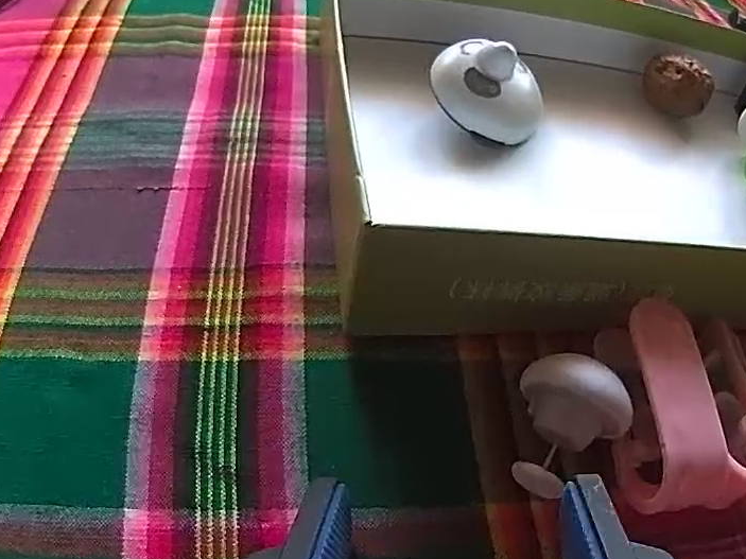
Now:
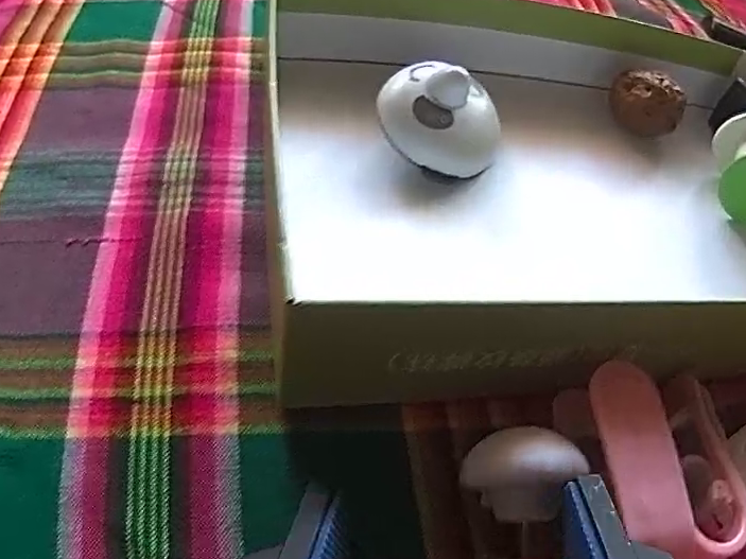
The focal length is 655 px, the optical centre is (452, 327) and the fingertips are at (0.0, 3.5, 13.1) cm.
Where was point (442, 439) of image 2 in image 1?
[493, 368]
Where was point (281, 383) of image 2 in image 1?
[347, 313]
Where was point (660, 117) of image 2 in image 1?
[689, 98]
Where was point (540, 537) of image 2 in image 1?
[583, 460]
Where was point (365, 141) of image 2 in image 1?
[418, 110]
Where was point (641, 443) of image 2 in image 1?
[677, 371]
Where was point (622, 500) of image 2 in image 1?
[660, 425]
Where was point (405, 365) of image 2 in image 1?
[465, 292]
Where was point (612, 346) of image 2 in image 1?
[650, 286]
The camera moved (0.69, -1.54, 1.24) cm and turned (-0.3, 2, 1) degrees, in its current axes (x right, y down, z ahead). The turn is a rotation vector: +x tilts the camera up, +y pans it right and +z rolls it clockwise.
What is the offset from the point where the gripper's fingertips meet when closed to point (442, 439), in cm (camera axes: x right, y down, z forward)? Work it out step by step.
Match in image 1: (493, 368)
Lens distortion: small
Corrected for the turn = (493, 368) rotated by (0.3, -2, -1) degrees = (471, 364)
Parallax in y = 364 - 439 = -75 px
Pixels from centre = 364 - 327 = 37 px
Depth = (focal length * move down - pixels from centre * move ahead) / parallax = (655 * (-1.54) - 37 * 1.24) / (-75) = (-1008.7 - 45.88) / (-75) = -1054.58 / (-75) = 14.1 cm
Right of the camera = (x - centre x) * depth / focal length = (442 - 452) * 14.1 / 655 = -0.2 cm
Down from the camera = (y - centre y) * depth / focal length = (439 - 327) * 14.1 / 655 = 2.4 cm
Offset = (right, down, depth) - fingertips = (-0.2, 2.4, 14.1) - (0.0, 3.5, 13.1) = (-0.2, -1.1, 1.0) cm
Would the fingertips close on that exact spot? maybe
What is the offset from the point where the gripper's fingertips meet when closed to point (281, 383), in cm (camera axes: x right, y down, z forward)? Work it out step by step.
Match in image 1: (347, 313)
Lens distortion: small
Corrected for the turn = (347, 313) rotated by (0.3, -2, -1) degrees = (323, 312)
Parallax in y = 312 - 383 = -71 px
Pixels from centre = 312 - 327 = -15 px
Depth = (focal length * move down - pixels from centre * move ahead) / parallax = (655 * (-1.54) - (-15) * 1.24) / (-71) = (-1008.7 - (-18.6)) / (-71) = -990.1 / (-71) = 13.9 cm
Right of the camera = (x - centre x) * depth / focal length = (281 - 452) * 13.9 / 655 = -3.6 cm
Down from the camera = (y - centre y) * depth / focal length = (383 - 327) * 13.9 / 655 = 1.2 cm
Offset = (right, down, depth) - fingertips = (-3.6, 1.2, 13.9) - (0.0, 3.5, 13.1) = (-3.6, -2.3, 0.8) cm
Would the fingertips close on that exact spot? no
